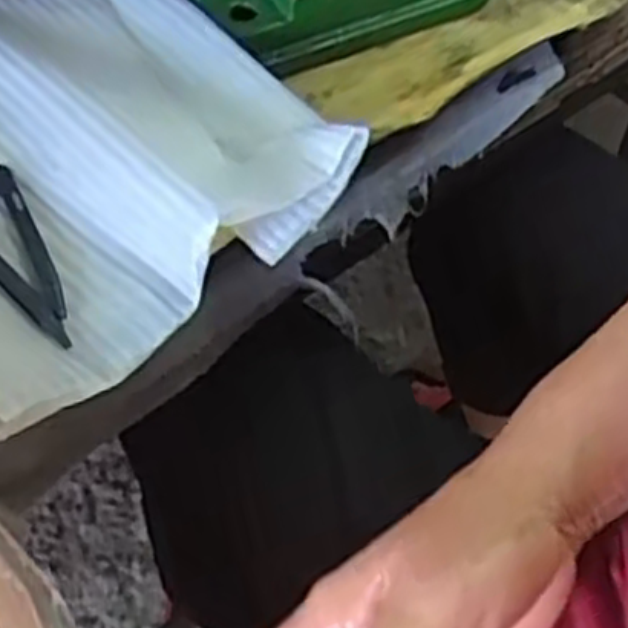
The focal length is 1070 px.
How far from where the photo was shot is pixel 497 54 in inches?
20.25

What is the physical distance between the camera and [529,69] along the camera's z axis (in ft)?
1.72

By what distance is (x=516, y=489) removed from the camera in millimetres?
309

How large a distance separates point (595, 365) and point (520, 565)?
0.08 m

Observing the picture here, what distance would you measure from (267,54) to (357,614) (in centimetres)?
29.2

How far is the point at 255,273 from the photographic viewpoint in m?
0.46

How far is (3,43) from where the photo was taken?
0.52 meters

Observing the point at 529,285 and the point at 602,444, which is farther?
the point at 529,285

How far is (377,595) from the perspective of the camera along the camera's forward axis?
0.30 m

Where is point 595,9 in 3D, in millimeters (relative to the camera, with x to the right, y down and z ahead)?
(142, -154, 539)

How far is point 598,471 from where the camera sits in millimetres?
322

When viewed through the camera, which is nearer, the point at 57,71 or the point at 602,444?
the point at 602,444

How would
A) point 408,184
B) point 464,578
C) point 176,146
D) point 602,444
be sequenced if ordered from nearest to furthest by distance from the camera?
point 464,578 → point 602,444 → point 176,146 → point 408,184

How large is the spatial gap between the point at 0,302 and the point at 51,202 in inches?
2.12

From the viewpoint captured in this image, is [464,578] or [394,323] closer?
[464,578]

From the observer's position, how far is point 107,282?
434 mm

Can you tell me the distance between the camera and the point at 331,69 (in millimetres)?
519

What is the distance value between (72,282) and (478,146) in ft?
0.68

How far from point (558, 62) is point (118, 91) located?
21.6 centimetres

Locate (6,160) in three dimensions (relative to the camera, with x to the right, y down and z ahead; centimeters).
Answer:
(-13.8, -6.9, 48.0)

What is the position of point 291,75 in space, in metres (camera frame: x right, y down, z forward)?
(-0.011, -0.115, 0.514)

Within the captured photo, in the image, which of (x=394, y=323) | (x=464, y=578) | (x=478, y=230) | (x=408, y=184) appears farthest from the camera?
(x=394, y=323)

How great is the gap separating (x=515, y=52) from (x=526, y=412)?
9.47 inches
